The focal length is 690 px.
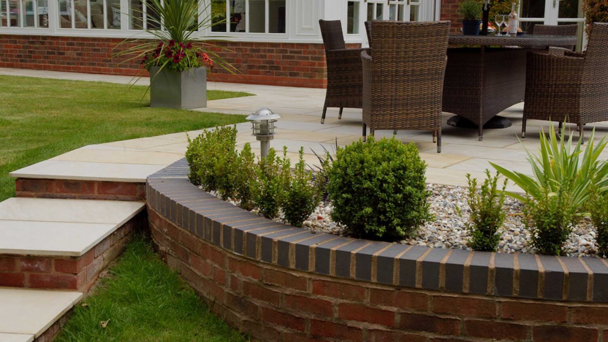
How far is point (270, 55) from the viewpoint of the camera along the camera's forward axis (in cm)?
1077

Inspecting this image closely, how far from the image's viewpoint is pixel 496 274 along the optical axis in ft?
6.97

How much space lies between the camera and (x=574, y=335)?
2.12 m

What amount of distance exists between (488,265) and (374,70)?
2.82 metres

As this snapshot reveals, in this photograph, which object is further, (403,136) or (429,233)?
(403,136)

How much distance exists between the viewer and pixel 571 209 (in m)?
2.34

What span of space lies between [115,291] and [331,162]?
1488 millimetres

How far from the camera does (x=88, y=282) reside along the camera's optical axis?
285cm

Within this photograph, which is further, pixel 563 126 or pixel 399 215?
pixel 563 126

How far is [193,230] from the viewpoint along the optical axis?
2.72 m

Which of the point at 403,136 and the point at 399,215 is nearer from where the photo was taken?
the point at 399,215

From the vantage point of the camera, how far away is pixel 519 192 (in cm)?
329

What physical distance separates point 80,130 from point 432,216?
3.69 metres

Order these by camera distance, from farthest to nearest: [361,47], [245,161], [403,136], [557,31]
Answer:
[361,47], [557,31], [403,136], [245,161]

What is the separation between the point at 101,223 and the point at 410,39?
98.7 inches

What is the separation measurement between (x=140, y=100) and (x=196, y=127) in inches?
99.0

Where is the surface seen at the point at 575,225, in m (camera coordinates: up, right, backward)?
(-0.20, 0.97, -2.47)

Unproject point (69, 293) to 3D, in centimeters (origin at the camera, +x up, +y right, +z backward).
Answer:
(-49, -93, -273)

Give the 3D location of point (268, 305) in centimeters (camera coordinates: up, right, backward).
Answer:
(-48, -13, -245)

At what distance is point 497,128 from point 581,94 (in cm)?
106

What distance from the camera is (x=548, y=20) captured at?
1149 cm

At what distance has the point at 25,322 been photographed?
2480 millimetres

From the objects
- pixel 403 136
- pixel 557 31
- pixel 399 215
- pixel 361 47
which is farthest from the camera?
pixel 361 47
